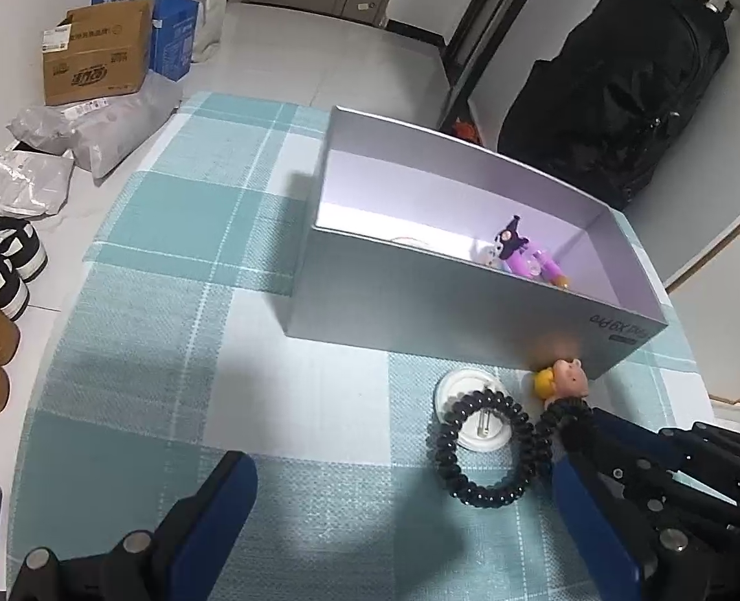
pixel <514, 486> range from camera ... 15 cm.
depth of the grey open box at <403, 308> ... 16 cm.
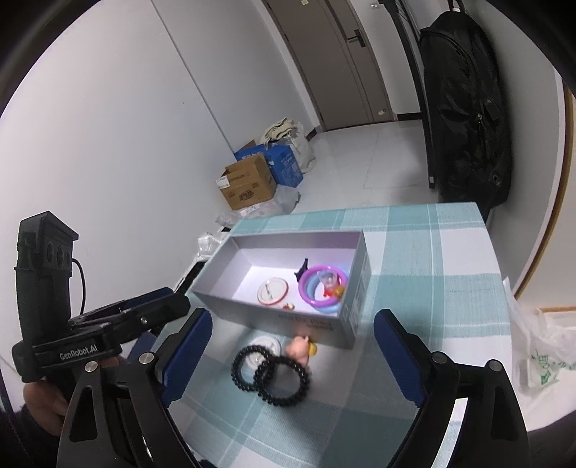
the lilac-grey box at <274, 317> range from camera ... 19 cm.
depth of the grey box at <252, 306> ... 19 cm.
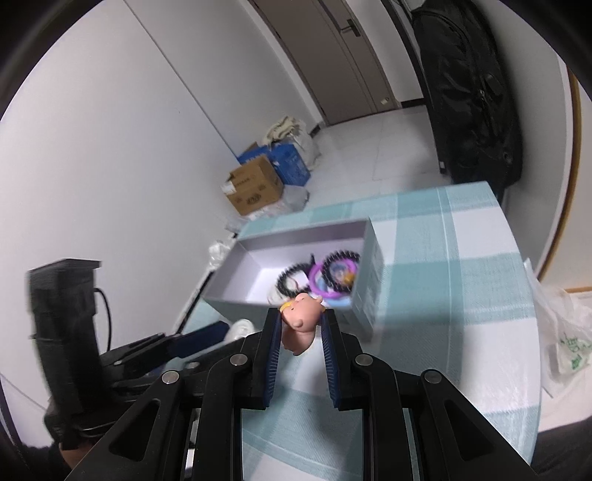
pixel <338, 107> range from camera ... 208 cm.
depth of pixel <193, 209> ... 107 cm.
